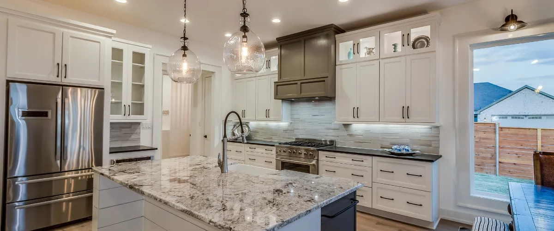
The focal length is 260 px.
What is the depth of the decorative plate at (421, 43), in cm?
338.9
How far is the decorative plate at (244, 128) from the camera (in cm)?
537.5
